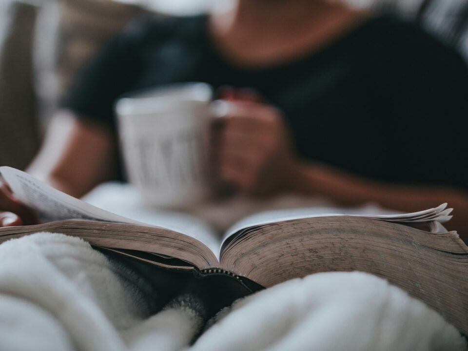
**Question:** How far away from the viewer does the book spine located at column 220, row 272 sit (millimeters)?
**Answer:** 259

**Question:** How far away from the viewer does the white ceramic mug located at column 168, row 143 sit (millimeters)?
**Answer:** 388

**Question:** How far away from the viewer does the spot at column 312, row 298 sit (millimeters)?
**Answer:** 233

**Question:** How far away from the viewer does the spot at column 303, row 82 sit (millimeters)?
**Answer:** 534

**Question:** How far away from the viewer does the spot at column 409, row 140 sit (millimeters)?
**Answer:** 496

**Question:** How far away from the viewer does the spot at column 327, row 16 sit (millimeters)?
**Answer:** 552

